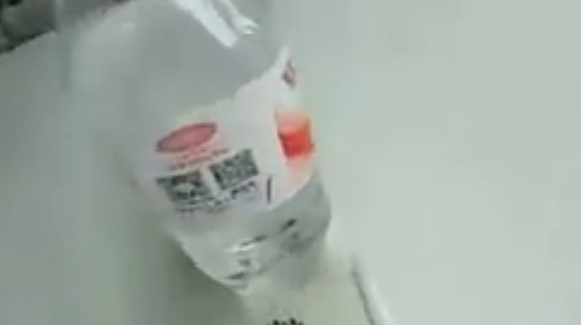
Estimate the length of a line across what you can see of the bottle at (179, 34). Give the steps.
Physical size ≈ 4.6 cm
Edges: (71, 68), (269, 7)
Size in the image = √((269 - 71)² + (68 - 7)²) = 207 px
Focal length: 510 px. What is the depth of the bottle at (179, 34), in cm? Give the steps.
Depth = focal length · physical size / size in the image = 510 · 4.6 / 207 = 11.3 cm
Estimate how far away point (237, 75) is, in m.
0.109
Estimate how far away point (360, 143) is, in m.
0.229
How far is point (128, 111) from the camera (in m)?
0.108
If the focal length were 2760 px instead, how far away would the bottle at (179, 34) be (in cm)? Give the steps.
Depth = focal length · physical size / size in the image = 2760 · 4.6 / 207 = 61.3 cm
